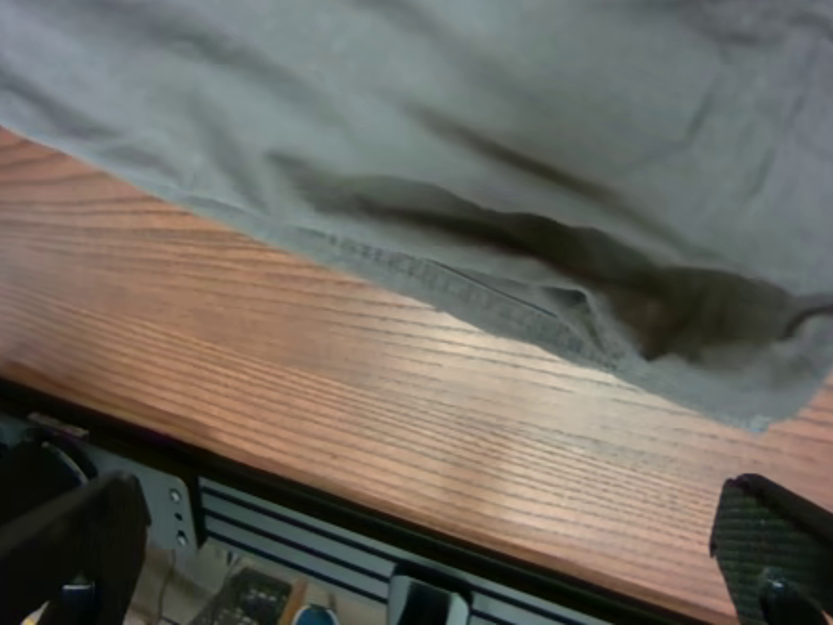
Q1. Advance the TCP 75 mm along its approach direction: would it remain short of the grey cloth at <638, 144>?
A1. yes

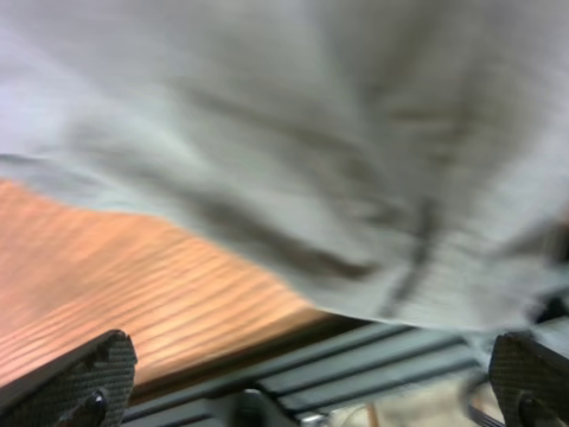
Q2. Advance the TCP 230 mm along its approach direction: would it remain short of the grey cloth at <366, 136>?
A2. no

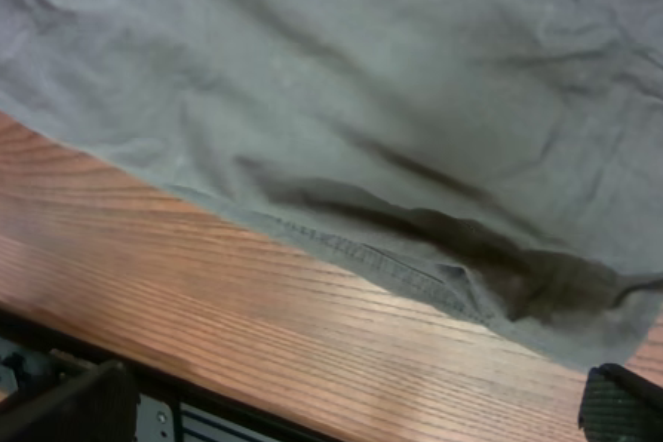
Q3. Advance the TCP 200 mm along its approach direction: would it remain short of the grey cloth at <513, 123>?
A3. no

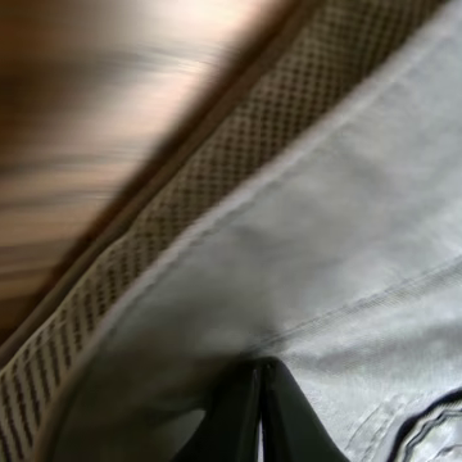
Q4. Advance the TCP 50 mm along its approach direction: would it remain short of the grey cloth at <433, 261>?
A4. no

